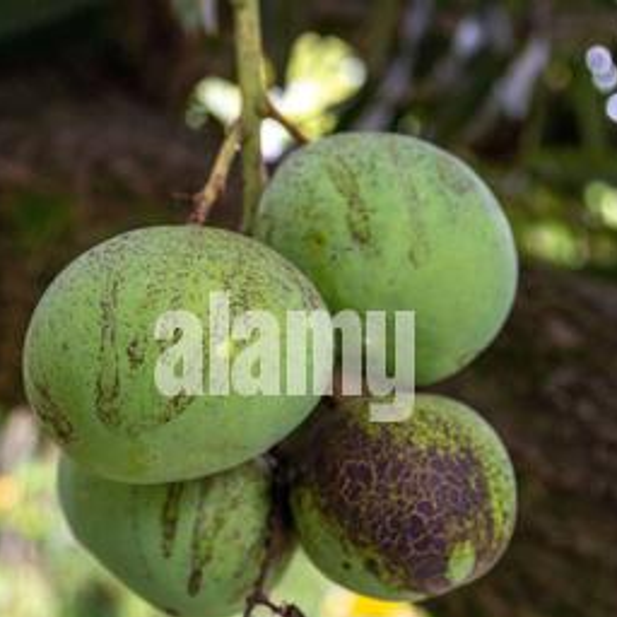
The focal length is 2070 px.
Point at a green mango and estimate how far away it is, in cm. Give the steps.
Position in the image: (126, 355)
Opposite edges: (46, 430), (290, 263)
Size in pixels = sqrt((290 - 46)**2 + (430 - 263)**2) = 296 px
True size ~ 8.8 cm
Depth = focal length * true size / size in pixels = 2070 * 8.8 / 296 = 61.5 cm
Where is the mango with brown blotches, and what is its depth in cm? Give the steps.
Position in the image: (406, 500)
Opposite edges: (292, 512), (514, 488)
Size in pixels = sqrt((514 - 292)**2 + (512 - 488)**2) = 223 px
True size ~ 7.3 cm
Depth = focal length * true size / size in pixels = 2070 * 7.3 / 223 = 67.8 cm
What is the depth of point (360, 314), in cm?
67.8
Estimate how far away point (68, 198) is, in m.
1.205
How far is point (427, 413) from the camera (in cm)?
68.7
